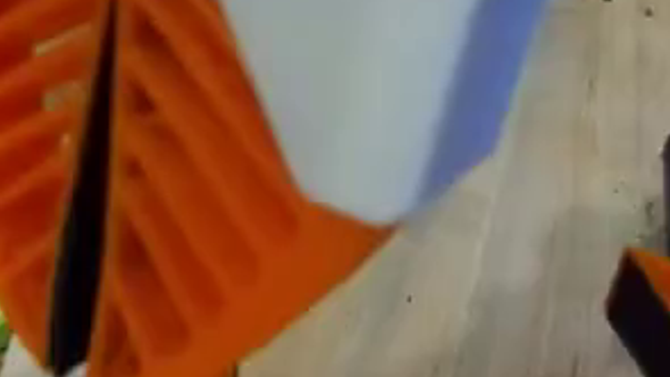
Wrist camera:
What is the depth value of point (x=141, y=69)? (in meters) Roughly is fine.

I'd estimate 0.11 meters.

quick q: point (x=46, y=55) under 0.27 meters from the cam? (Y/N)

Y.

